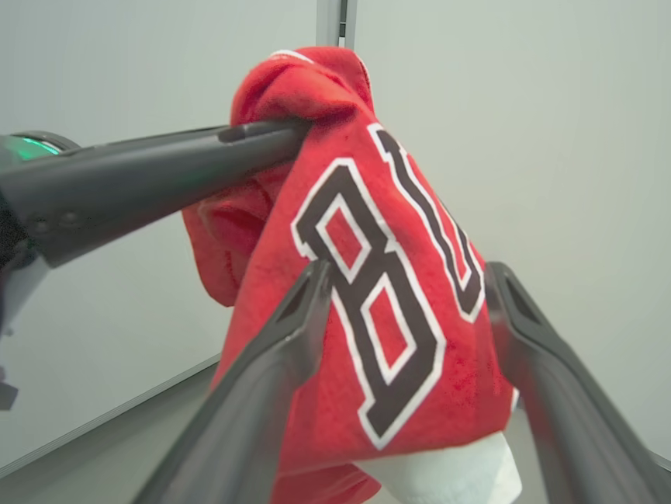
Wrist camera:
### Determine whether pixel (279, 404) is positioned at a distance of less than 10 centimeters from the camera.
yes

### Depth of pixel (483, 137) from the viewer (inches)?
24.3 inches or so.

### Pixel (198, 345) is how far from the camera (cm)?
I'd say 73.9 centimeters.

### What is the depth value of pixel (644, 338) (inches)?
20.9 inches or so.

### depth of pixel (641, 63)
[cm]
About 43.8 centimeters from the camera.

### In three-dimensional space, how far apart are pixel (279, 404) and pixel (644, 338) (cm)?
Best guess: 67.5 centimeters.

